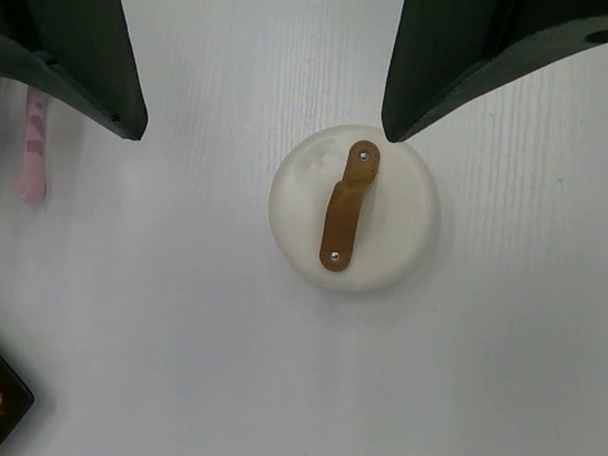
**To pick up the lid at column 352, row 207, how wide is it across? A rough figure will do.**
The lid at column 352, row 207 is approximately 10 centimetres in width.

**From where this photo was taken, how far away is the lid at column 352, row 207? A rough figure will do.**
In this image, the depth of the lid at column 352, row 207 is roughly 29 centimetres.

